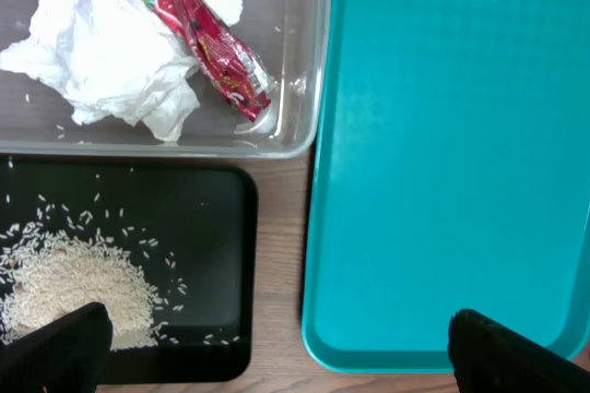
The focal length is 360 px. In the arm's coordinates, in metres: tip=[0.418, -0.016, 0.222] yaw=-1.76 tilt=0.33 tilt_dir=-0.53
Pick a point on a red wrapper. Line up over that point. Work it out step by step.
Red wrapper: pixel (217, 55)
Where the gripper would land: (251, 199)
Error right in the image ≈ -0.026 m
Error up in the image ≈ 0.113 m
Image right, in the arm's axes = (cos(yaw), sin(yaw)) = (cos(-1.76), sin(-1.76)) = (-0.188, -0.982)
Image up, in the arm's axes = (-sin(yaw), cos(yaw)) = (0.982, -0.188)
Move = error right × image right + error up × image up = -0.026 × (-0.188, -0.982) + 0.113 × (0.982, -0.188) = (0.116, 0.004) m
Target = tip + move = (0.418, -0.016) + (0.116, 0.004) = (0.534, -0.012) m
Distance to move = √(0.116² + 0.004²) = 0.116 m
Already lined up (within 0.02 m)? 0.116 ≥ 0.02, so no
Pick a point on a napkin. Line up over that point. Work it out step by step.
Napkin: pixel (106, 66)
Where the gripper would land: (251, 199)
Error right in the image ≈ -0.101 m
Error up in the image ≈ 0.100 m
Image right, in the arm's axes = (cos(yaw), sin(yaw)) = (cos(-1.76), sin(-1.76)) = (-0.188, -0.982)
Image up, in the arm's axes = (-sin(yaw), cos(yaw)) = (0.982, -0.188)
Move = error right × image right + error up × image up = -0.101 × (-0.188, -0.982) + 0.100 × (0.982, -0.188) = (0.117, 0.080) m
Target = tip + move = (0.418, -0.016) + (0.117, 0.080) = (0.535, 0.064) m
Distance to move = √(0.117² + 0.080²) = 0.142 m
Already lined up (within 0.02 m)? 0.142 ≥ 0.02, so no
